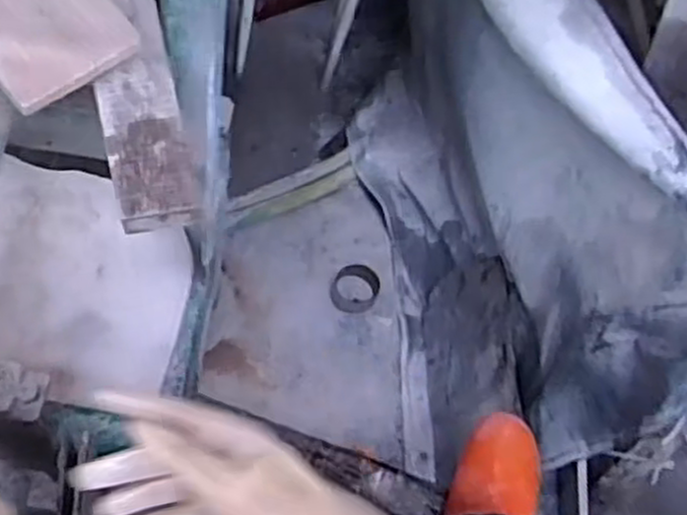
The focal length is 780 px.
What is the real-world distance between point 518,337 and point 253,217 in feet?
1.671

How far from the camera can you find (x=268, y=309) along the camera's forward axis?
1.403 metres

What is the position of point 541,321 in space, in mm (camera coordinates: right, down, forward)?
(280, 96, 1180)

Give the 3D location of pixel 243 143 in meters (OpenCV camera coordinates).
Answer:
(-0.231, -0.253, 1.752)

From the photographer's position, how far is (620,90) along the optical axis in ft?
2.877

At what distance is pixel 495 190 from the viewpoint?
1.187m

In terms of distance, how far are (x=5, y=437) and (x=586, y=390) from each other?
2.307 ft

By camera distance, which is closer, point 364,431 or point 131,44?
point 131,44

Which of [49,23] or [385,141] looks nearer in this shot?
[49,23]

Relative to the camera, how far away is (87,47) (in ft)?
2.139

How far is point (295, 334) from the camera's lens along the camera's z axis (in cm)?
138.6

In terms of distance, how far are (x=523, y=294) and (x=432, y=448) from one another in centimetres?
30.6

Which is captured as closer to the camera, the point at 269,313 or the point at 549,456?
the point at 549,456

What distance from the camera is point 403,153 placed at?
1.538m

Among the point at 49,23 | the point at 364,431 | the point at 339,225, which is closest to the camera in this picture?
the point at 49,23

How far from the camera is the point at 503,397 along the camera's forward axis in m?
1.197

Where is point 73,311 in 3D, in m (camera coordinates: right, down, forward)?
(-0.328, 0.066, 0.905)

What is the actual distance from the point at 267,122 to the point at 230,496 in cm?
140.9

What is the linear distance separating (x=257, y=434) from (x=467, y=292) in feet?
3.044

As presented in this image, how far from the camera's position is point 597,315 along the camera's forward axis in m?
0.959

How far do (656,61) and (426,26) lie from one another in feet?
1.161

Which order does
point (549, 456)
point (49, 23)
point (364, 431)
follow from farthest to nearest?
point (364, 431)
point (549, 456)
point (49, 23)

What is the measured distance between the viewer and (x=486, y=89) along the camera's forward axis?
1.096 metres
